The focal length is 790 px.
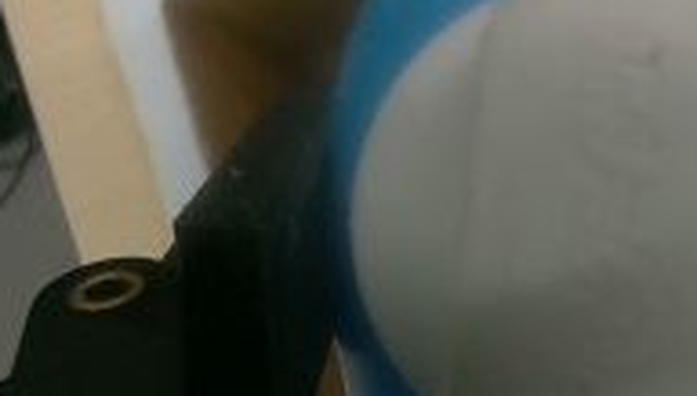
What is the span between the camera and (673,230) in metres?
0.064

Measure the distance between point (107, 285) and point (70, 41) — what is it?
0.559 meters

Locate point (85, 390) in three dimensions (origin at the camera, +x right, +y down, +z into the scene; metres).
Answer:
(-0.020, 0.014, 0.067)

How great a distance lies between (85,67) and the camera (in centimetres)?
59.2

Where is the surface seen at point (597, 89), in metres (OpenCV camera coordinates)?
(0.021, -0.009, 0.063)

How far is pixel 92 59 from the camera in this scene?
590 mm

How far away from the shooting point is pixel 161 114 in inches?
22.12

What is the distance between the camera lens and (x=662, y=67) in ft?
0.203

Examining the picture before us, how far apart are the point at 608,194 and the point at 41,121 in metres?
0.596

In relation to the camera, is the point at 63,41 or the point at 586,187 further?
the point at 63,41

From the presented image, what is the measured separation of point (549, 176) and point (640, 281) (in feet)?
0.039

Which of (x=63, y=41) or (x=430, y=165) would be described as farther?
(x=63, y=41)

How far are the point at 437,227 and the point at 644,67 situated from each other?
0.023 m

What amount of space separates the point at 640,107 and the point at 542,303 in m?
0.019

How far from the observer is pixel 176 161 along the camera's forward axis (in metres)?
0.558

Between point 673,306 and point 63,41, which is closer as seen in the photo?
point 673,306

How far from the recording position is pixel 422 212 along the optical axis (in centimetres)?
7.0

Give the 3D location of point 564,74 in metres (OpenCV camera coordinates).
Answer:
(0.018, -0.010, 0.064)

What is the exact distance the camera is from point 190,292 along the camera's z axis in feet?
0.256

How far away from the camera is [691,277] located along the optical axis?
64 mm
